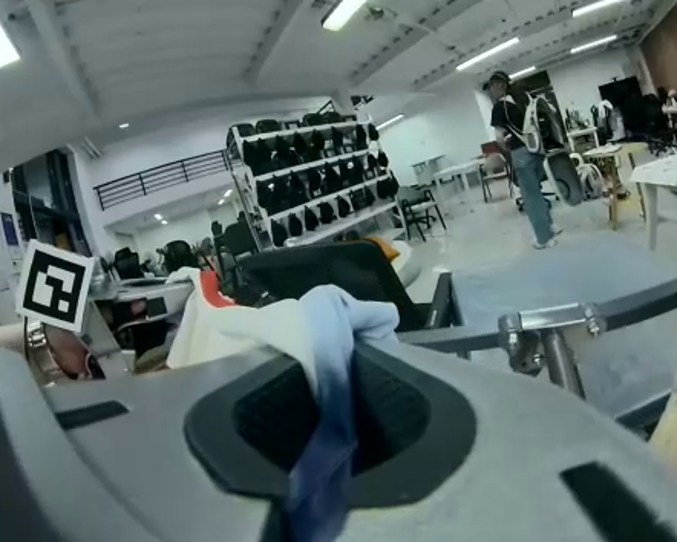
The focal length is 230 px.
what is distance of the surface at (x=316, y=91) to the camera It's about 9.2 ft away.
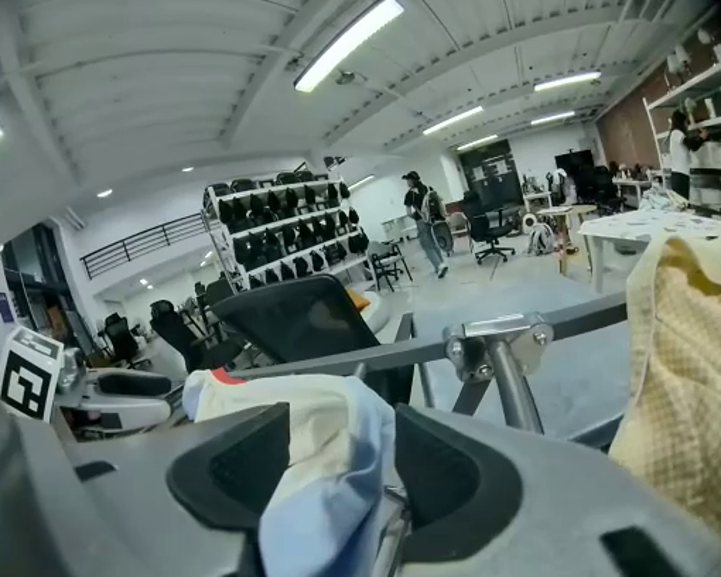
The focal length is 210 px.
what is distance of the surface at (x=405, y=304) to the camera It's about 9.0 ft away.
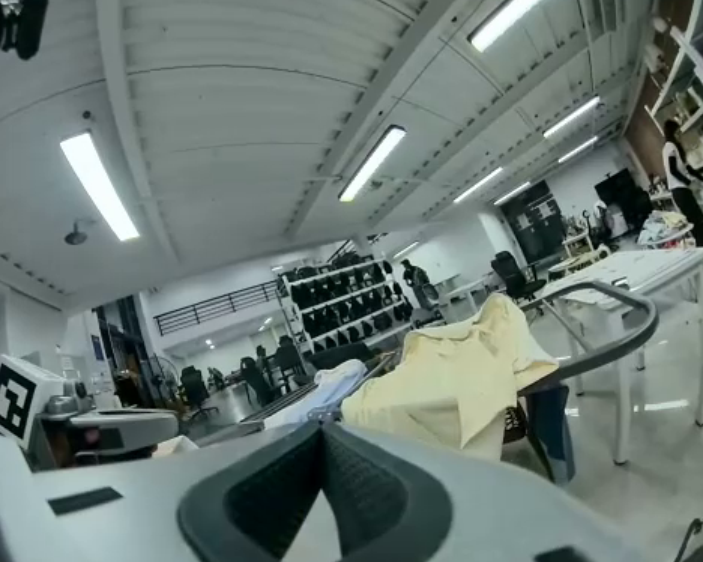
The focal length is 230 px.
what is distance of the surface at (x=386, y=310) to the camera It's about 12.8 ft away.
